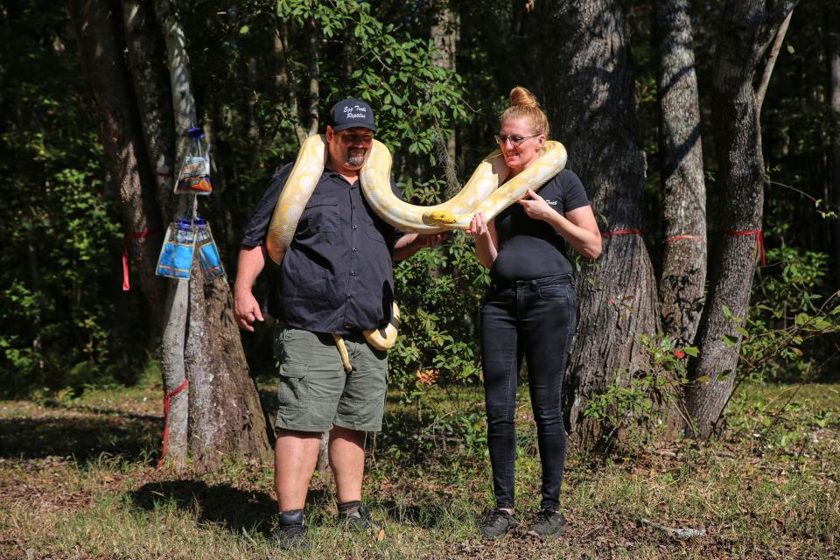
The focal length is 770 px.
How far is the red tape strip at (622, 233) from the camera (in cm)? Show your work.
Edges: (601, 234), (643, 231)
Real size ≈ 33.2 cm
Size in pixels = √((643 - 601)² + (234 - 231)²) = 42 px
Depth = focal length · real size / size in pixels = 770 · 33.2 / 42 = 608.7 cm
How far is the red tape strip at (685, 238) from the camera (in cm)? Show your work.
Edges: (665, 239), (704, 239)
Real size ≈ 32.9 cm
Size in pixels = 704 - 665 = 39 px
Depth = focal length · real size / size in pixels = 770 · 32.9 / 39 = 649.6 cm
